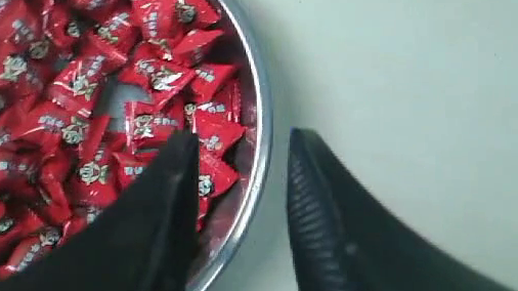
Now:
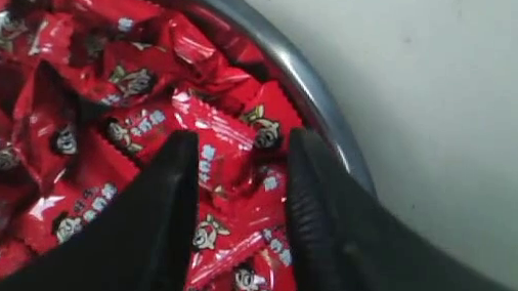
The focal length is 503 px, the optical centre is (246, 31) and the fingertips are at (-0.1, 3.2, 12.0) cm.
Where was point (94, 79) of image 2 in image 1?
out of view
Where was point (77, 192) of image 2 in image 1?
[81, 59]
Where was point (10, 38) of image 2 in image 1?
out of view
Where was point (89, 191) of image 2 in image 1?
[88, 58]
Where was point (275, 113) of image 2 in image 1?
[192, 0]
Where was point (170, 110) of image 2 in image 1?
[131, 10]
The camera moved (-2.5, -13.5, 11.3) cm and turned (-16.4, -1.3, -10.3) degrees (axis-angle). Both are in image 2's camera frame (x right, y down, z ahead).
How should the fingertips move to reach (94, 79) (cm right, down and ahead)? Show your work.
Same point in image 1: out of view, so can't triangulate
Depth by eye ≈ 16.0 cm
Right of the camera = (x − centre x) × depth / focal length = (94 − 246) × 16.0 / 503 = -4.8 cm
Down from the camera = (y − centre y) × depth / focal length = (79 − 31) × 16.0 / 503 = 1.5 cm
Offset = (right, down, depth) − fingertips = (-4.8, 1.5, 16.0) − (-0.1, 3.2, 12.0) = (-4.7, -1.7, 4.0) cm
Between the fingers? no
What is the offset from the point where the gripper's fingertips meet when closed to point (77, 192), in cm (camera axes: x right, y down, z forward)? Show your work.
Same point in image 1: (81, 59)
Lens distortion: small
Without the rotation = (81, 59) rotated by (16.4, 1.3, 10.3) degrees = (99, -116)
Disparity in y = -116 − 192 = -308 px
Pixels from centre = -116 − 31 = -147 px
Depth = (focal length × move down − pixels from centre × move ahead) / disparity = (503 × (-13.5) − (-147) × 11.3) / (-308) = (-6790.5 − (-1661.1)) / (-308) = -5129.4 / (-308) = 16.7 cm
Right of the camera = (x − centre x) × depth / focal length = (77 − 246) × 16.7 / 503 = -5.6 cm
Down from the camera = (y − centre y) × depth / focal length = (192 − 31) × 16.7 / 503 = 5.3 cm
Offset = (right, down, depth) − fingertips = (-5.6, 5.3, 16.7) − (-0.1, 3.2, 12.0) = (-5.5, 2.1, 4.7) cm
Between the fingers? no
